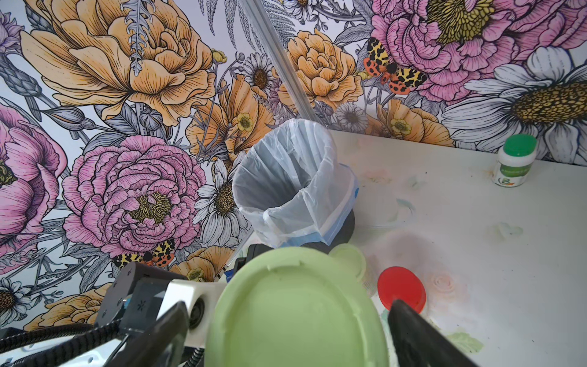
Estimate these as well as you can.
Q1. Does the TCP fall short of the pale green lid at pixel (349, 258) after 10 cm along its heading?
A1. Yes

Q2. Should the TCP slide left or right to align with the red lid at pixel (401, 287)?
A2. Right

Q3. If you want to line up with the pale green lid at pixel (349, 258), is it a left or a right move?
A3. Right

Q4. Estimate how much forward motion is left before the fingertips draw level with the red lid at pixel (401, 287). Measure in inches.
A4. Approximately 6.8 in

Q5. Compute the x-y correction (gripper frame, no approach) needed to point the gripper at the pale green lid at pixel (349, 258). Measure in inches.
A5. 4.5 in to the right, 7.7 in down

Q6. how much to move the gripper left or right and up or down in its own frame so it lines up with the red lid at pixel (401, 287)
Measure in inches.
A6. 7.2 in to the right, 7.5 in down

